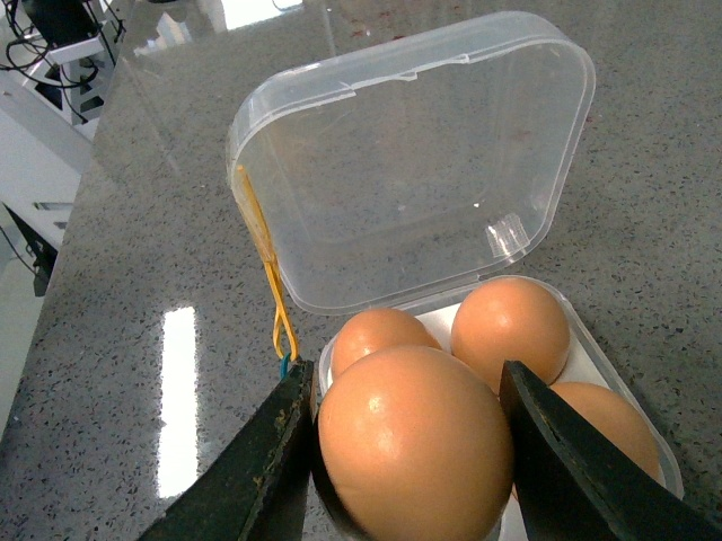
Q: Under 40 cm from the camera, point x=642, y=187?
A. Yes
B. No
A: A
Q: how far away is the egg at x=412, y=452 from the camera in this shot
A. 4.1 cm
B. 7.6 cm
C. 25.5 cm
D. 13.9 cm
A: B
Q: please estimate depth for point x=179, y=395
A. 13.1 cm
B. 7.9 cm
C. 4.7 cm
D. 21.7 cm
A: D
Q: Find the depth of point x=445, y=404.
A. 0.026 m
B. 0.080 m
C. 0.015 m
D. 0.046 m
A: B
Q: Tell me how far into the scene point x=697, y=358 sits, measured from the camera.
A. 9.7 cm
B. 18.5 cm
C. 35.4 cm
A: B
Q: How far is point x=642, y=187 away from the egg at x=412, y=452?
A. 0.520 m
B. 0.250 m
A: B
